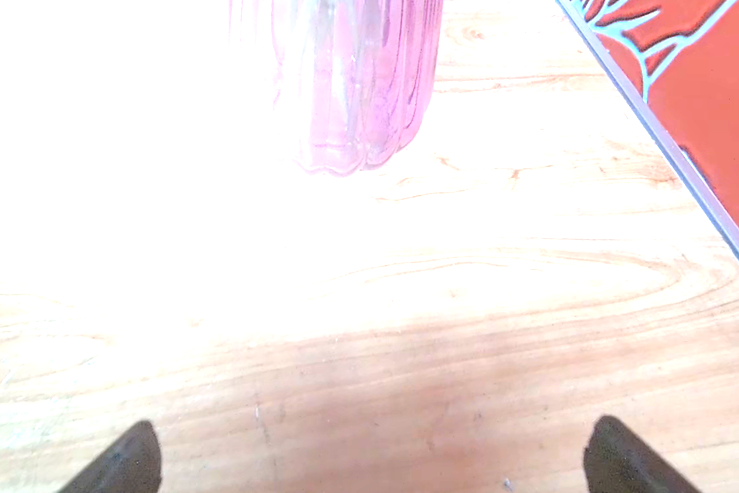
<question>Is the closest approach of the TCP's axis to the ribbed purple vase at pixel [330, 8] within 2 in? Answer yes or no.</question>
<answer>no</answer>
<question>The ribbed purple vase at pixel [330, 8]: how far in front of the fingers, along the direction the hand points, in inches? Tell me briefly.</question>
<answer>Still 4 in.</answer>
